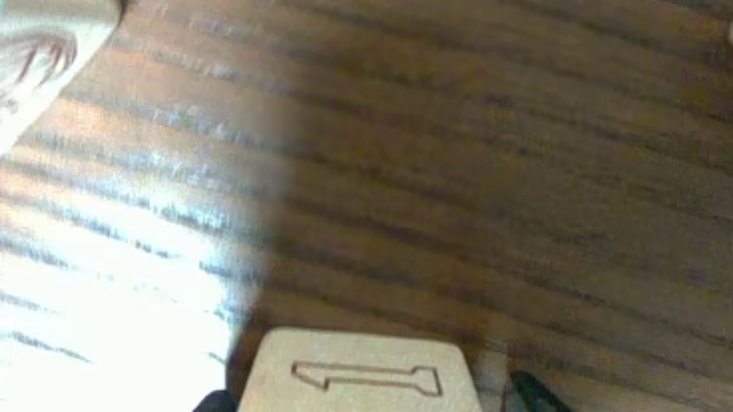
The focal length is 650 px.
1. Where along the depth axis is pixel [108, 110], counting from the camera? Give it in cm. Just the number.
8.8
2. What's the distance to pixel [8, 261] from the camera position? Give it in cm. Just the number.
9.3
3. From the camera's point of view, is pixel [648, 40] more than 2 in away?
Yes.
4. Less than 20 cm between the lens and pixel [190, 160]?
Yes.
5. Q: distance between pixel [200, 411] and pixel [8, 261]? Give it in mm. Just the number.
37
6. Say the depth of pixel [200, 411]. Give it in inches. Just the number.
3.3
